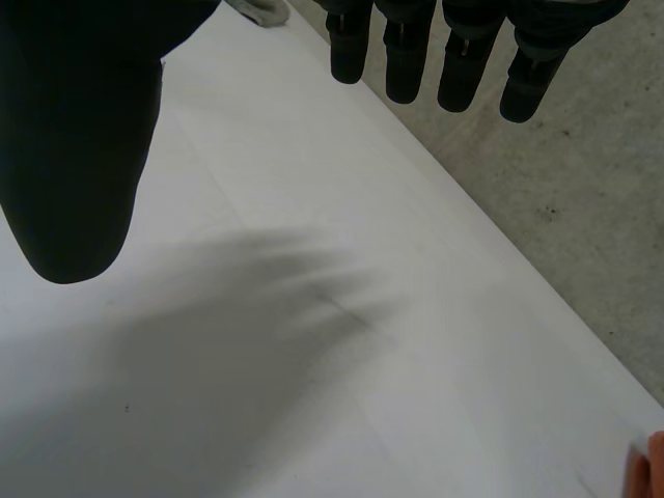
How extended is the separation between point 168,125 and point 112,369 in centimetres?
17.6

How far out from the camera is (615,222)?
1.902 feet

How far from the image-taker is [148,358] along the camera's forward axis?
0.505 ft

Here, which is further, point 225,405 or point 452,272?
point 452,272

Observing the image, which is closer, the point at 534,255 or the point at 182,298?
the point at 182,298

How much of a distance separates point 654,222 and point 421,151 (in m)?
0.345

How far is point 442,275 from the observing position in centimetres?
37.3

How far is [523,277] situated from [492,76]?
0.341 metres

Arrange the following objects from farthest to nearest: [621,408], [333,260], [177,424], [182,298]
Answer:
[621,408]
[333,260]
[182,298]
[177,424]

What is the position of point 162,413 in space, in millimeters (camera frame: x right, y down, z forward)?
(-59, 59, 144)

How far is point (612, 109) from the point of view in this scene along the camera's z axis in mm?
573

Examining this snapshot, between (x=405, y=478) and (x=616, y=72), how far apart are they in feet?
2.086

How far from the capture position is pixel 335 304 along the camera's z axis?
245mm

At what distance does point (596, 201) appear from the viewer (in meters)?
0.592

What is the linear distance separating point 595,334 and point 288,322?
57.6cm

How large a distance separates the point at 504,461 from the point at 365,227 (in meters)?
0.189

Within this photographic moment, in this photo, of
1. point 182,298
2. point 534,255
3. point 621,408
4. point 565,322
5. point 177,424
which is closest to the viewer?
point 177,424

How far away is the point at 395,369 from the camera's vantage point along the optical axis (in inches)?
9.40

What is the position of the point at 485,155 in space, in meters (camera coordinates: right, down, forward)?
(0.262, -0.152, 0.683)

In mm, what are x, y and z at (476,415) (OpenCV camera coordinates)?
(94, 108, 257)

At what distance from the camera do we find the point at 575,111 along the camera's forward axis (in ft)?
1.971

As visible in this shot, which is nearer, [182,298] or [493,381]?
[182,298]

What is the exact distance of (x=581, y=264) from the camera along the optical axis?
1.997ft
